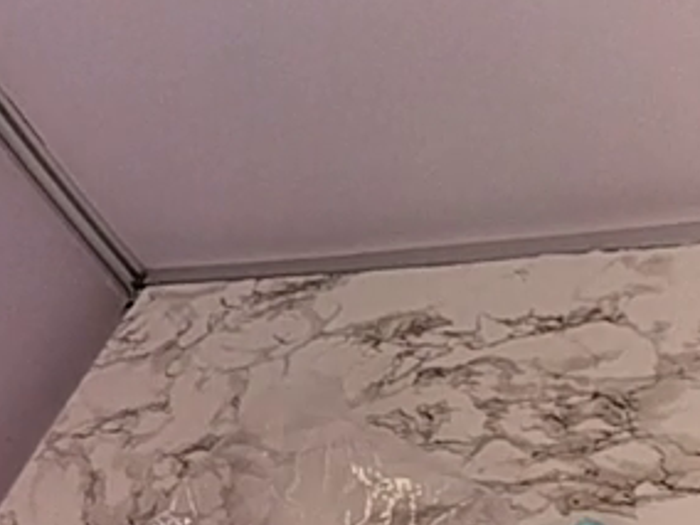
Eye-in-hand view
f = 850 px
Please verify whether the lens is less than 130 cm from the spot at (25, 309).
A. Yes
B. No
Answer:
A
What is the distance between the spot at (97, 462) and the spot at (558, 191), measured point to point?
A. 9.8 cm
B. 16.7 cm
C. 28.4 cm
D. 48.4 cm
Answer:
D
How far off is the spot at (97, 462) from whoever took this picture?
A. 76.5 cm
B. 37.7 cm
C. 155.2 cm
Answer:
A
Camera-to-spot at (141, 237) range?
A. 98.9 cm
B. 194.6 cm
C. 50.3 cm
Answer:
A
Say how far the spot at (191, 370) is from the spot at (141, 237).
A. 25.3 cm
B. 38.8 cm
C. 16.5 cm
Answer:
A
